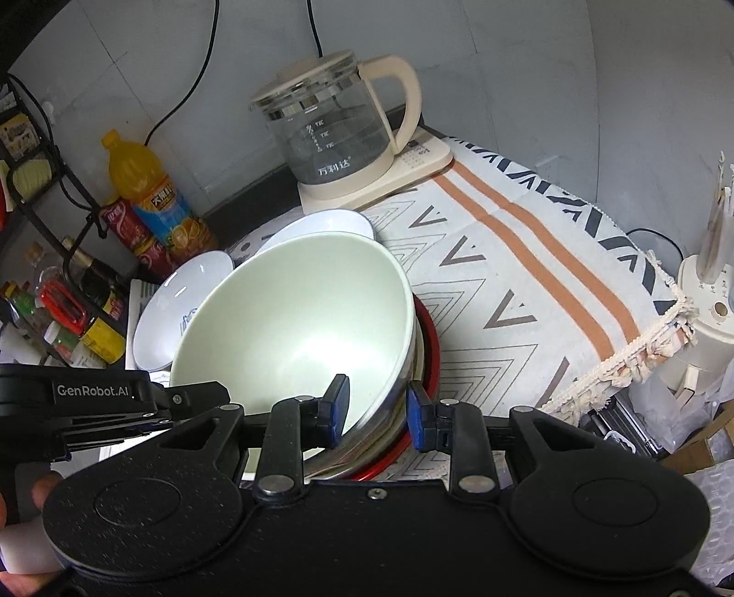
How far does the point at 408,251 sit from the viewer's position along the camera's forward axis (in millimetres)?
361

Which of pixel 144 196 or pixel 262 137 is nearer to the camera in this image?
pixel 144 196

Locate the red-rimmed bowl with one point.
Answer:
(429, 348)

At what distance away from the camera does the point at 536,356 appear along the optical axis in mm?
246

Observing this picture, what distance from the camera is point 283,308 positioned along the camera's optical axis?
21.0 cm

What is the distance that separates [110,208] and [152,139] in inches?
5.18

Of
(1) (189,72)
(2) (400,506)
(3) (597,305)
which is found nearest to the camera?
(2) (400,506)

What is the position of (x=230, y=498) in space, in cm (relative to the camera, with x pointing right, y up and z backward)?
(-2.6, -3.4, -4.9)

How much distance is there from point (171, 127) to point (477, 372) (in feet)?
1.841

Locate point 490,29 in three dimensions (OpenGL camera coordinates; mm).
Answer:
(222, 536, -481)

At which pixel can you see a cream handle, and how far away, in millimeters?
[410, 89], 378 millimeters

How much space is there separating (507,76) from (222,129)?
1.866ft

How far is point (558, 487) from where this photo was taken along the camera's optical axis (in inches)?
1.98

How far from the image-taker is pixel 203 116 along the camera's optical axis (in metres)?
0.440

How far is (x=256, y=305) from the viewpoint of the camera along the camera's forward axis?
0.206 meters

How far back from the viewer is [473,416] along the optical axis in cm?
8.6

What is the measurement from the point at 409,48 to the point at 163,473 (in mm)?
650

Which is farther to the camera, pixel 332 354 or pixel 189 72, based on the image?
pixel 189 72

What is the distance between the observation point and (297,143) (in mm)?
379
